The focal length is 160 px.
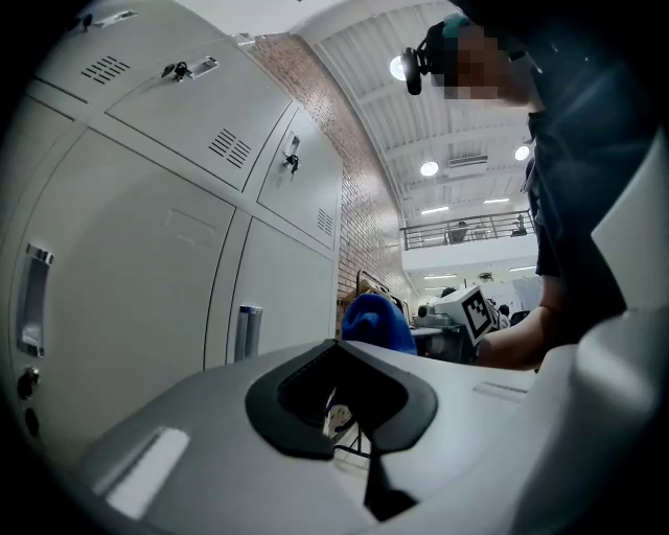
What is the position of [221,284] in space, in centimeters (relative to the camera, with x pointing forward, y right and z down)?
(19.2, -15.9, 2.7)

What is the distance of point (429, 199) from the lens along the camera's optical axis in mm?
4245

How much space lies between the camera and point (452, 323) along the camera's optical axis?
171mm

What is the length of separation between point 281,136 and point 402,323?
0.458 metres

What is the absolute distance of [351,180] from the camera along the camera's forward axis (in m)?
1.849

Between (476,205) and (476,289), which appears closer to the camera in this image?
(476,289)

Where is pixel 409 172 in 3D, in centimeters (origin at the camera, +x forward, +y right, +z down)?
(391.7, 214.4, -267.8)

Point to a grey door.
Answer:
(137, 271)

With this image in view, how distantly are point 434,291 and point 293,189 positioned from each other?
17.326 ft

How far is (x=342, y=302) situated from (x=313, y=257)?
1.019 m

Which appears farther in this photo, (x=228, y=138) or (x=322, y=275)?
(x=322, y=275)

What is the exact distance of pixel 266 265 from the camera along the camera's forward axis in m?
0.262

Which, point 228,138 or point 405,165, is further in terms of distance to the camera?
point 405,165

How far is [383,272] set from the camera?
2.496 m

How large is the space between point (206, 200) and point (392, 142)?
4.641 meters

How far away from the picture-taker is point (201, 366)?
147 millimetres

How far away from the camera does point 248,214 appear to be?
239 mm

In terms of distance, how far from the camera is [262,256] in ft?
0.848

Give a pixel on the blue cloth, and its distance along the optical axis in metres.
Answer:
[376,322], 0.145 metres
